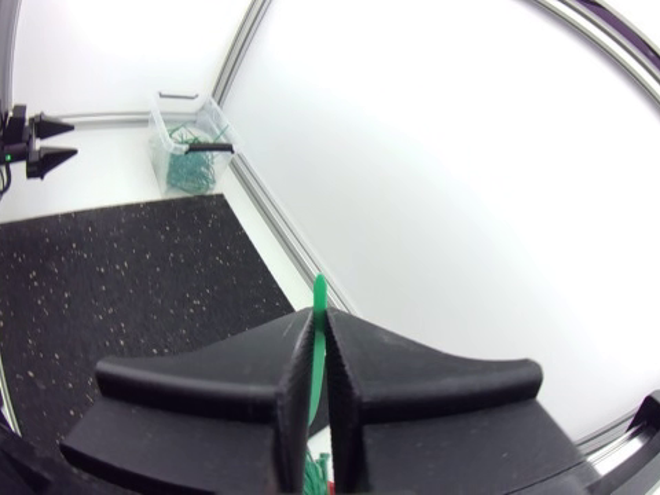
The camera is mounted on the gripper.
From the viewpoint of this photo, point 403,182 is 0.572 m away.
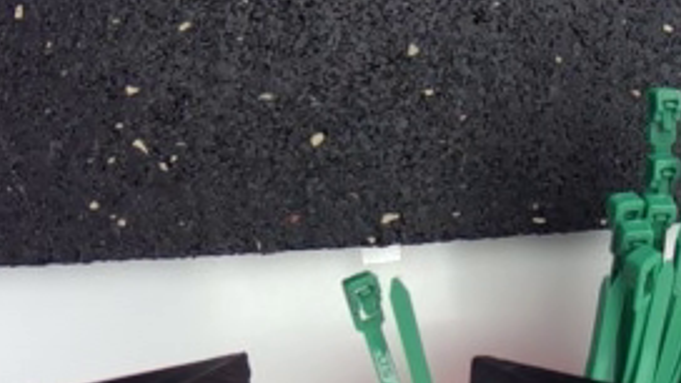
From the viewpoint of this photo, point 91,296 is 0.210 m away.
